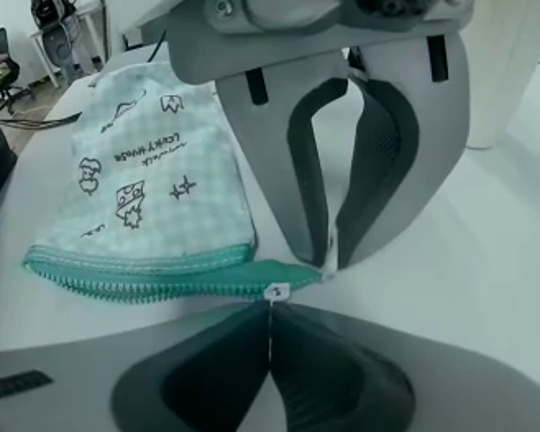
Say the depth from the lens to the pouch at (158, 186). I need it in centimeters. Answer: It's about 13.3 cm away.
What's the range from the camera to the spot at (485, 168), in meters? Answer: Its depth is about 0.167 m.
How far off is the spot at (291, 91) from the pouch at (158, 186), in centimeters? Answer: My estimate is 8.9 cm.
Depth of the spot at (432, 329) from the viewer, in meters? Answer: Estimated at 0.110 m.
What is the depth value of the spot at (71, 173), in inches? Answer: Somewhere near 5.8 in.
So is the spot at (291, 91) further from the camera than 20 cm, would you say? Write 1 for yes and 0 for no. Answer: 0
